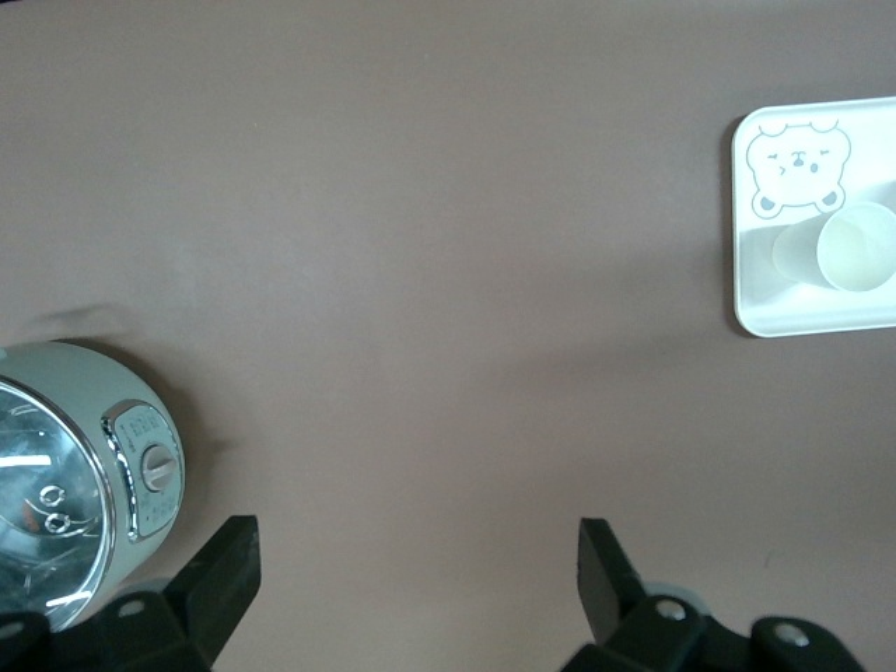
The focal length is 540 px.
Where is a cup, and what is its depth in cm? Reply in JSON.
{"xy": [842, 251], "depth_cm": 46.6}
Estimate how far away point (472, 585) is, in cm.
58.1
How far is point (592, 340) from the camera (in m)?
0.551
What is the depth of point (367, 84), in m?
0.517
